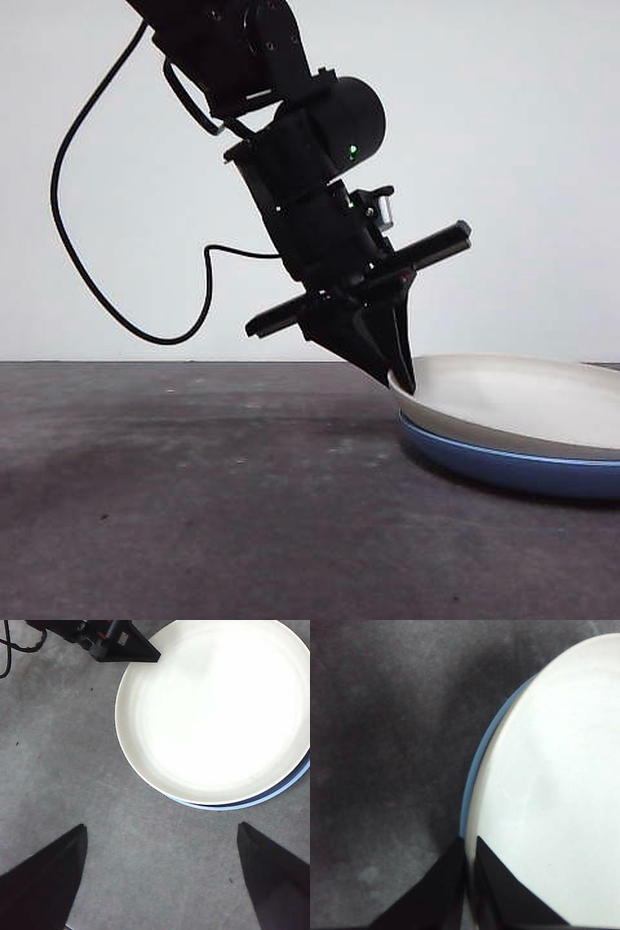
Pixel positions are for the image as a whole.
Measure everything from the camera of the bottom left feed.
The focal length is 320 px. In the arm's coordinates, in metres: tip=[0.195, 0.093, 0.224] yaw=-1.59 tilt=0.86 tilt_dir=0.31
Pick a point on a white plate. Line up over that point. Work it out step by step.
White plate: pixel (217, 703)
Where the gripper would land: (237, 877)
Gap right in the picture ≈ -0.003 m
Gap up in the picture ≈ 0.174 m
Picture right, in the arm's axes = (cos(yaw), sin(yaw)) = (cos(-1.59), sin(-1.59)) = (-0.019, -1.000)
Picture up, in the arm's axes = (-sin(yaw), cos(yaw)) = (1.000, -0.019)
Move = gap right × picture right + gap up × picture up = -0.003 × (-0.019, -1.000) + 0.174 × (1.000, -0.019) = (0.174, 0.000) m
Goal = tip + move = (0.195, 0.093) + (0.174, 0.000) = (0.369, 0.093) m
Length of the move = √(0.174² + 0.000²) = 0.174 m
Already lined up (within 0.02 m)? 0.174 ≥ 0.02, so no
